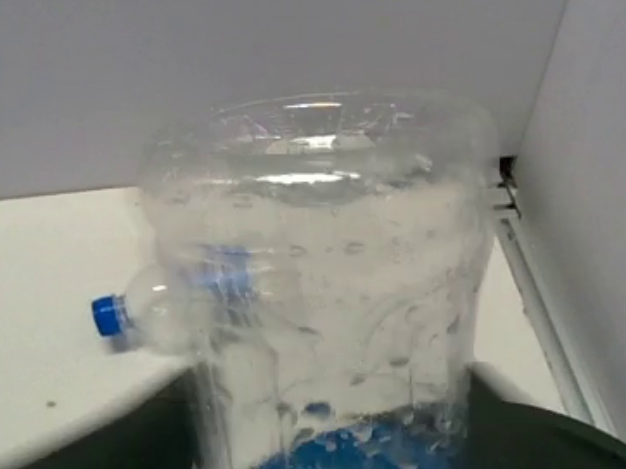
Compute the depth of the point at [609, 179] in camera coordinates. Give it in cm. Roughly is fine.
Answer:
52 cm.
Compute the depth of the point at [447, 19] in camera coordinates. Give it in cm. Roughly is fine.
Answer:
57 cm.
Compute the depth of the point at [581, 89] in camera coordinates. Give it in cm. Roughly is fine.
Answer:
55 cm.
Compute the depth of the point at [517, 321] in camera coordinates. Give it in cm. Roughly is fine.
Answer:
56 cm.
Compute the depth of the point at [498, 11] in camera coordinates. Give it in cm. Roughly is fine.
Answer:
57 cm.
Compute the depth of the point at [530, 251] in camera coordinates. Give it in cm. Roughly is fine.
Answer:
63 cm.
